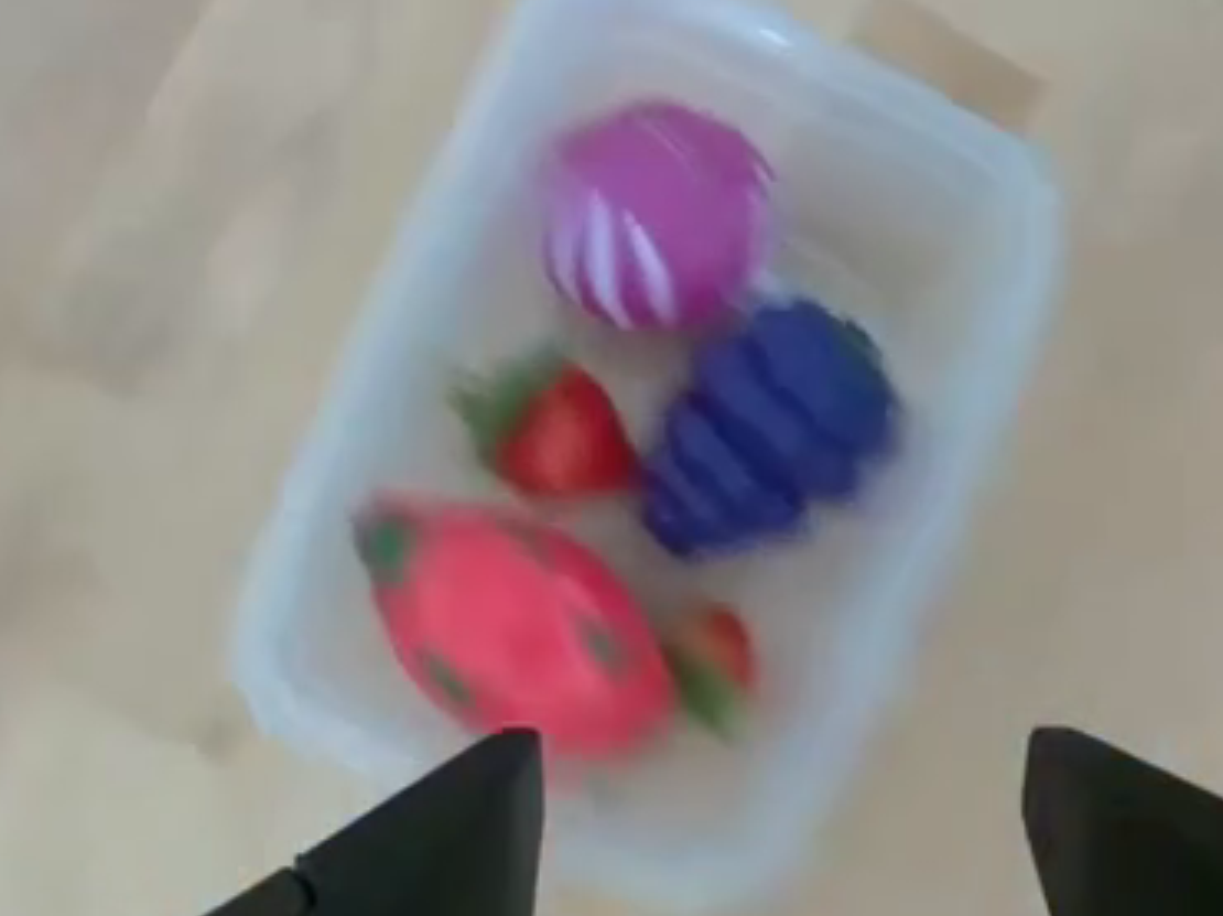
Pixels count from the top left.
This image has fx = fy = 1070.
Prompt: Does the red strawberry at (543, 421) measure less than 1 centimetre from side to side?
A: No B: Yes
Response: A: No

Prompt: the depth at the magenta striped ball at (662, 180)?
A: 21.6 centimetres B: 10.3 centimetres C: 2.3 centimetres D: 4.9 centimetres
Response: A: 21.6 centimetres

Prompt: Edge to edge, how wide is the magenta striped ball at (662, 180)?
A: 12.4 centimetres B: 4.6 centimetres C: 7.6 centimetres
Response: B: 4.6 centimetres

